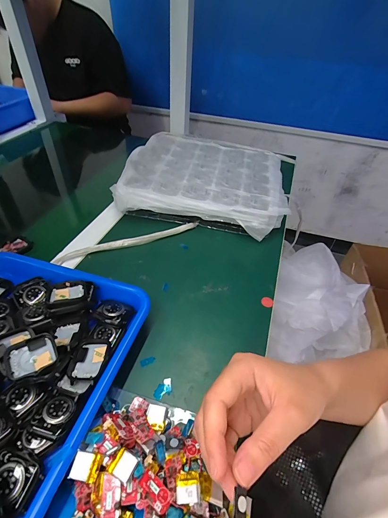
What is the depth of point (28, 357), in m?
0.253
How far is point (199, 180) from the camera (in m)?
0.518
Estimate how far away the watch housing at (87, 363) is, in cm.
27.4
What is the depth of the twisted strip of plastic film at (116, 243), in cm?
43.5
